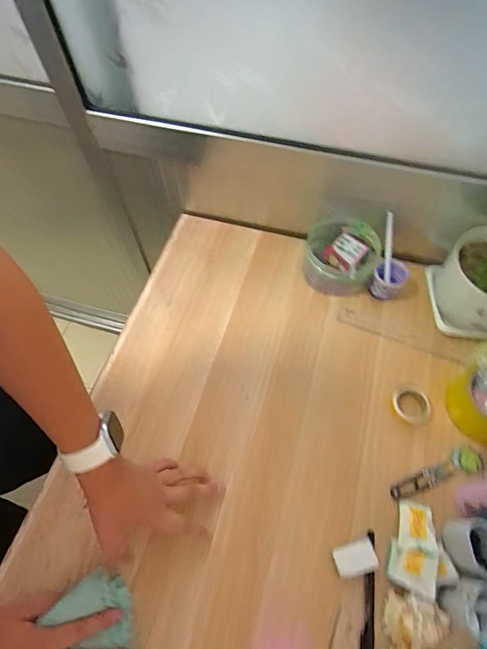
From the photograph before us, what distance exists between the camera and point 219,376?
56.0 centimetres

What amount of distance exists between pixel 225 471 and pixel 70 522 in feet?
0.676

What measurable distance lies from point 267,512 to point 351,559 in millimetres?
109

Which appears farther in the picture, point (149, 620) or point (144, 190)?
point (144, 190)

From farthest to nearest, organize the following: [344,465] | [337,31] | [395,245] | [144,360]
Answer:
1. [395,245]
2. [144,360]
3. [344,465]
4. [337,31]

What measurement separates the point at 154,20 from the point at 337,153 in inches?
11.26

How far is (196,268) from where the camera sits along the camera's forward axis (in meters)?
0.659

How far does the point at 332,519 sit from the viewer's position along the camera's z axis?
0.460 metres

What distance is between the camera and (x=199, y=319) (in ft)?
1.991

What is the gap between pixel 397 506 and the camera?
466mm

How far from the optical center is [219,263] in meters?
0.659

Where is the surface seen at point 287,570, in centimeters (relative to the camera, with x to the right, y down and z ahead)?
(5.3, 29.6, 44.1)

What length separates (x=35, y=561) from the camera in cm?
44.7

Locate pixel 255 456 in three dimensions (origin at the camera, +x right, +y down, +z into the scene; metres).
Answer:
(0.016, 0.181, 0.503)

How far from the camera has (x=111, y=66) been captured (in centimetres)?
51.3

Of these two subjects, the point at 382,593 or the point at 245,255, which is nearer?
the point at 382,593

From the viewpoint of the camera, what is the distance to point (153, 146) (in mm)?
603

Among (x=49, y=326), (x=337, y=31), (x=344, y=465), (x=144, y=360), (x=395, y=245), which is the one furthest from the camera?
(x=395, y=245)

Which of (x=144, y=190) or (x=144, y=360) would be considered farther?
(x=144, y=190)

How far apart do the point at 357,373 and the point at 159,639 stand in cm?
40.8

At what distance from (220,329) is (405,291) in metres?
0.324

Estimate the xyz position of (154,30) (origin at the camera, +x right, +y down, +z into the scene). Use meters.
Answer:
(-0.112, -0.372, 0.465)

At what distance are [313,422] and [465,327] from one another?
0.281 metres
